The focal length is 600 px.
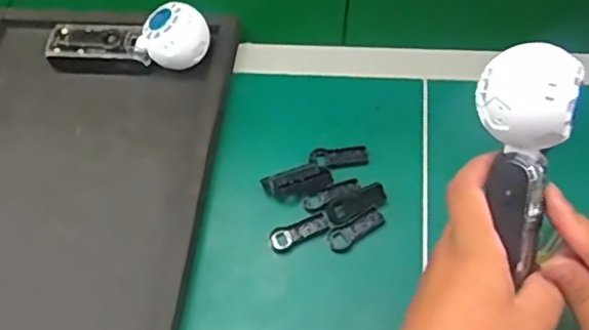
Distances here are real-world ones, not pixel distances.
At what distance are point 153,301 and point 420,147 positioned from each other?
0.913ft

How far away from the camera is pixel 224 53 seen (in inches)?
24.92

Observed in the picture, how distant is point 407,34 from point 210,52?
0.272m

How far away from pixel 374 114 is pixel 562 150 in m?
0.206

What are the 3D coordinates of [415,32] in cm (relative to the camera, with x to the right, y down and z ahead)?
(15.2, -16.7, 75.9)

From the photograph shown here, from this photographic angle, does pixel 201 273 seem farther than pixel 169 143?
No

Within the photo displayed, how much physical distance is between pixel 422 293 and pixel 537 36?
0.534m

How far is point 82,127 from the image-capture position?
1.993 feet

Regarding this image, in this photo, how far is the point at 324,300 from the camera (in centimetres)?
50.8

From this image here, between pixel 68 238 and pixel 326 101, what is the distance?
0.279 metres

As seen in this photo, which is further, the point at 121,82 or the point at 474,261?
the point at 121,82

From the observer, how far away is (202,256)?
52.3 cm

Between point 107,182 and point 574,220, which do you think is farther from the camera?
point 107,182

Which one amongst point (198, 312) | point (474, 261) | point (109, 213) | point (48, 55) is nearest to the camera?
point (474, 261)

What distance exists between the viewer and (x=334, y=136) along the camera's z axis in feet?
1.908

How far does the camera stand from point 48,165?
1.955 feet

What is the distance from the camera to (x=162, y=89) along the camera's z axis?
610 millimetres

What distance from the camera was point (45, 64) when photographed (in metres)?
0.636

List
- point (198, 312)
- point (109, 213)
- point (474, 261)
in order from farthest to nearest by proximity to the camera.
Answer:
point (109, 213) > point (198, 312) > point (474, 261)

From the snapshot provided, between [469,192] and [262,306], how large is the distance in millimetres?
208

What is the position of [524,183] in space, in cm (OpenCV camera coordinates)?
(14.0, 1.2, 36.7)

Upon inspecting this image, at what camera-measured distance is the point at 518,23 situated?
29.72 inches

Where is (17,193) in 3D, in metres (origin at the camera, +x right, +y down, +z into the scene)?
(-0.269, 0.027, 0.586)
